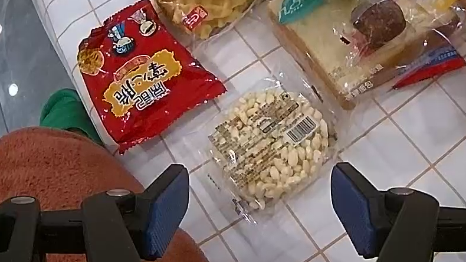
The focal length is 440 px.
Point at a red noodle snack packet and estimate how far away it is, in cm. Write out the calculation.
Position in the image: (143, 80)
Edges: (93, 102), (181, 45)
Size in the image = √((181 − 93)² + (102 − 45)²) = 105 px
True size ≈ 8.1 cm
Distance from the camera = focal length × true size ÷ size in the image = 440 × 8.1 ÷ 105 = 33.9 cm
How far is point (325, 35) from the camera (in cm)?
31.3
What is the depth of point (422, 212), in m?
0.090
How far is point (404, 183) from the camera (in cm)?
28.1
